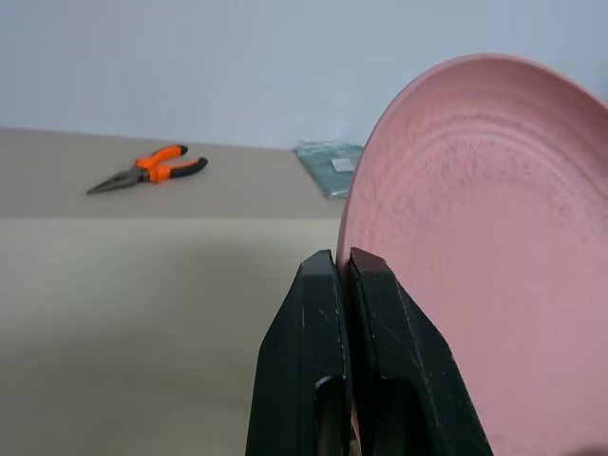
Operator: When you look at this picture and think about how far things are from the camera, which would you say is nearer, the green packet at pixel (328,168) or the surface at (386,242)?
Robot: the surface at (386,242)
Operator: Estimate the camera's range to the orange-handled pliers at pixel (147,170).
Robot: 45.4 cm
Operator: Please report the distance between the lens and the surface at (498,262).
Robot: 15.1 cm
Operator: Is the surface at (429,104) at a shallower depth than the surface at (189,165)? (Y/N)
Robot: Y
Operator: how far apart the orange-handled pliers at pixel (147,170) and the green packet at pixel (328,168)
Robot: 26.7 cm
